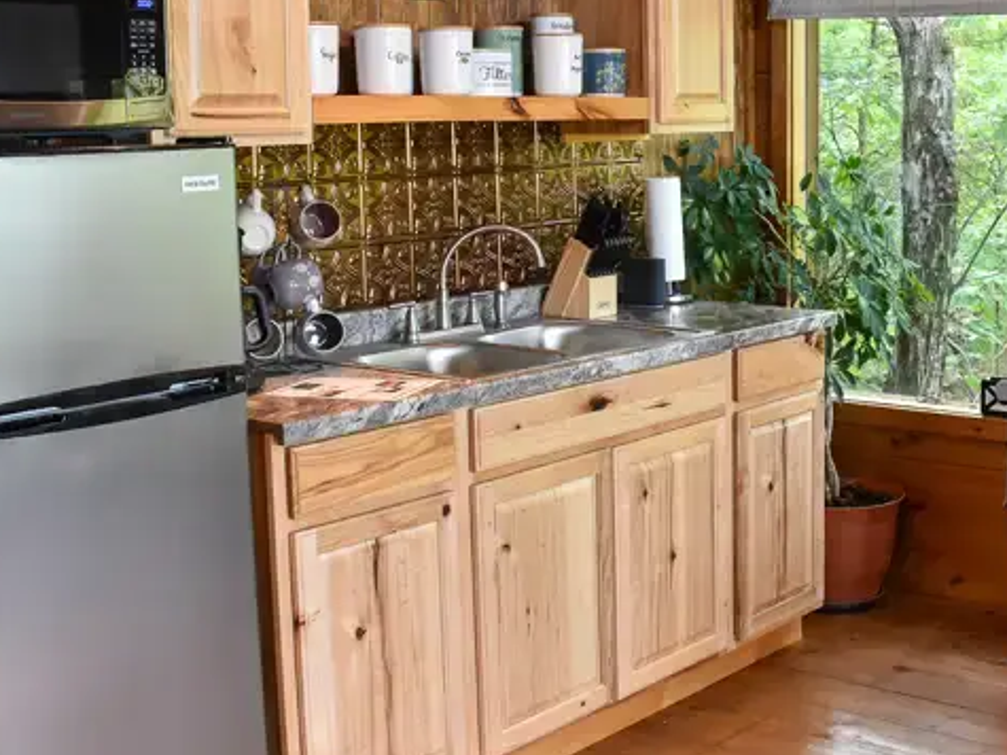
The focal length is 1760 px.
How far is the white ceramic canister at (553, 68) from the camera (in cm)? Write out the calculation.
Endpoints: (557, 32), (557, 96)
True span ≈ 14.2 cm
Apparent span = 96 - 32 = 64 px
Distance = focal length * true span / apparent span = 1760 * 14.2 / 64 = 390.5 cm
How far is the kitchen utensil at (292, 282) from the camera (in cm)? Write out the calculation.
Endpoints: (268, 252), (316, 311)
True span ≈ 14.9 cm
Apparent span = sqrt((316 - 268)^2 + (311 - 252)^2) = 76 px
Distance = focal length * true span / apparent span = 1760 * 14.9 / 76 = 345.1 cm
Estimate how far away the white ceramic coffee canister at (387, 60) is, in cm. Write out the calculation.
Endpoints: (383, 23), (383, 95)
True span ≈ 14.4 cm
Apparent span = 95 - 23 = 72 px
Distance = focal length * true span / apparent span = 1760 * 14.4 / 72 = 352.0 cm
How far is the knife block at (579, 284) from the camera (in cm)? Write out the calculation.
Endpoints: (577, 238), (577, 320)
True span ≈ 19.3 cm
Apparent span = 320 - 238 = 82 px
Distance = focal length * true span / apparent span = 1760 * 19.3 / 82 = 414.2 cm
